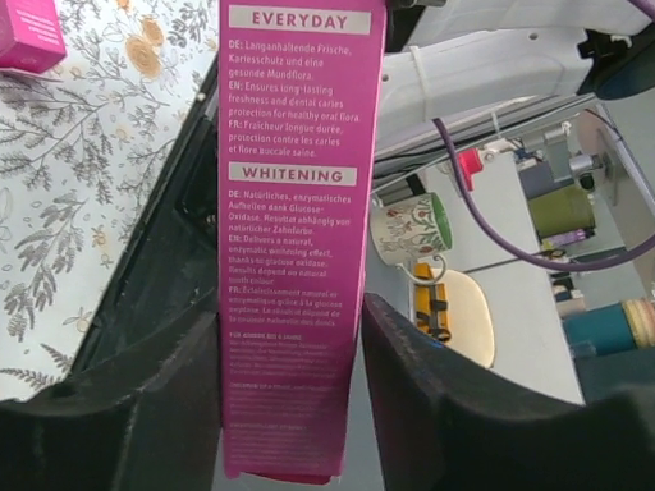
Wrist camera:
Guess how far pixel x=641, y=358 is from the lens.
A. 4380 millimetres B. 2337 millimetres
B
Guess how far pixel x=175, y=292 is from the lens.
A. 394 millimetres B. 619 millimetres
A
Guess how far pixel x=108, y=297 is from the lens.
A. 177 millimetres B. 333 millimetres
B
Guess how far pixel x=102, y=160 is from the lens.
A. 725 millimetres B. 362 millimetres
B
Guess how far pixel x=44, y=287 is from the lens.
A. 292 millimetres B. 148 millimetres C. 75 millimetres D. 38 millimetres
A
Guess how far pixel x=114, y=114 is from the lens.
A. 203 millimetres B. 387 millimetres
B
